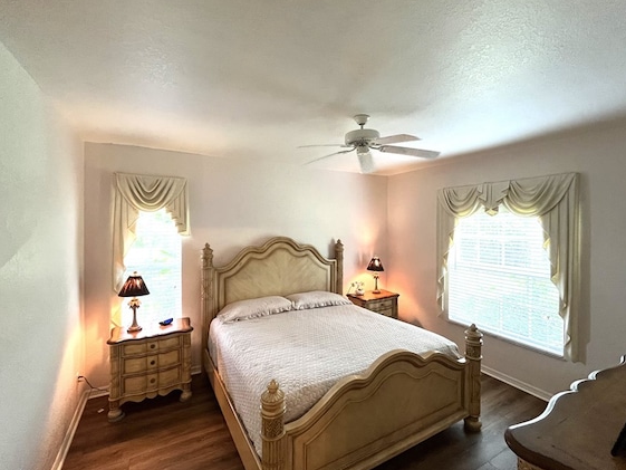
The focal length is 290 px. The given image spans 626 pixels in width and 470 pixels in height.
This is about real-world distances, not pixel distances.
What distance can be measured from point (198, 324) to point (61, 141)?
2146 mm

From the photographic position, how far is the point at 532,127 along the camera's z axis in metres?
2.40

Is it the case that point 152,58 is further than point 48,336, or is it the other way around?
point 48,336

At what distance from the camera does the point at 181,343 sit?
2.86m

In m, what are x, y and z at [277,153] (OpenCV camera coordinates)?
(-0.40, -0.93, 3.26)

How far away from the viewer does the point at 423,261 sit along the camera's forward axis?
408 cm

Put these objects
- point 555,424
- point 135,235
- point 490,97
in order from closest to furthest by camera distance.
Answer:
point 555,424 < point 490,97 < point 135,235

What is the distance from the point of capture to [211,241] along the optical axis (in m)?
3.39

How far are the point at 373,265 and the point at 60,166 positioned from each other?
11.6 feet

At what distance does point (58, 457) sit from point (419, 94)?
342 centimetres

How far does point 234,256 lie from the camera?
11.5 ft

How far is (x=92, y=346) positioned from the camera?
2.90 metres

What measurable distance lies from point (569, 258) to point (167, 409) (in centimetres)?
394

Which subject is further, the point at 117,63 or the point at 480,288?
the point at 480,288

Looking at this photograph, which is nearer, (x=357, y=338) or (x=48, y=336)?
(x=48, y=336)

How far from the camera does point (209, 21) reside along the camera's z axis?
1143mm

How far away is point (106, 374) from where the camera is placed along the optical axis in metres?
2.96

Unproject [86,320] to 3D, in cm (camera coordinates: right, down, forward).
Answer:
(-218, 83, 287)

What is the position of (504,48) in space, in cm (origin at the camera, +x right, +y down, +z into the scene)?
(91, -88, 131)

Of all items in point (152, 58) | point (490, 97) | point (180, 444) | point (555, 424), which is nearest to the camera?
point (555, 424)

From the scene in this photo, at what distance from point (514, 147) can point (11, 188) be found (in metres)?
3.97

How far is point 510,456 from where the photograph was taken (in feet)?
6.89

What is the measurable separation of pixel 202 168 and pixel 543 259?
12.3ft
